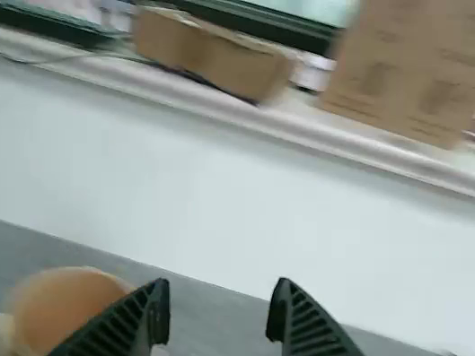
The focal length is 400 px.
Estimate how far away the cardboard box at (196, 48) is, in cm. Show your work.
Real size ≈ 17.5 cm
Opposite edges: (134, 27), (287, 81)
Size in pixels = sqrt((287 - 134)^2 + (81 - 27)^2) = 162 px
Distance = focal length * real size / size in pixels = 400 * 17.5 / 162 = 43.2 cm
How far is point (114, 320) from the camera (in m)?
0.11
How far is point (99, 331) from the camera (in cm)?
10.0
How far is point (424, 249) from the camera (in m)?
0.50
